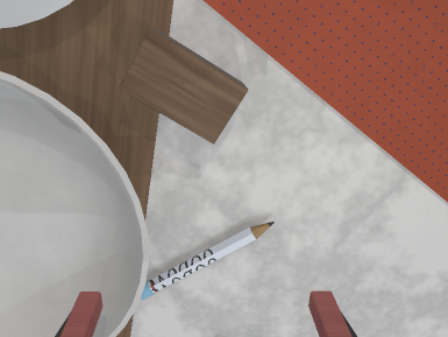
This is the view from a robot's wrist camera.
Operator: how much do i slide the jaws over and up or down so they're lined up on the block seen at x=183, y=85
Robot: Adjust 1.0 cm left and 7.0 cm up.
Operator: what's the forward distance to the block seen at x=183, y=85 from the fingertips along the approach axis
Robot: Close to 6.2 cm.
Operator: Distance from the end of the fingers to the pencil seen at x=204, y=259, please.
Robot: Roughly 8.8 cm.
